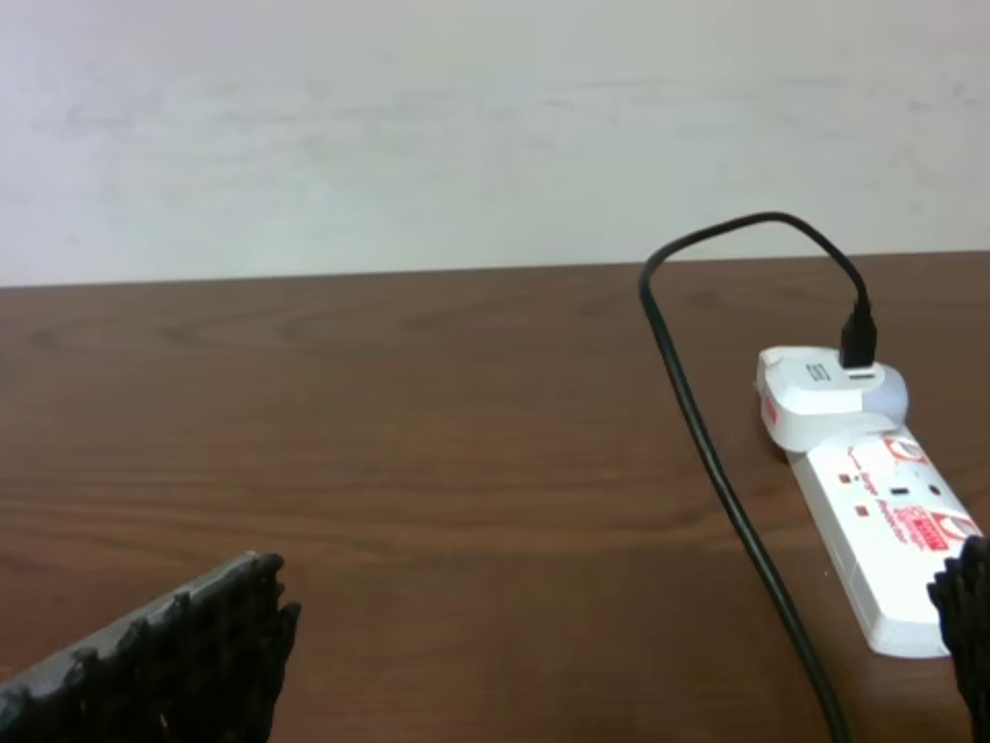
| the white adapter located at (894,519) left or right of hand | right |
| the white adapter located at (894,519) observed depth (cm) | 29.9 |
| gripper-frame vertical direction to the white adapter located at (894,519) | down |
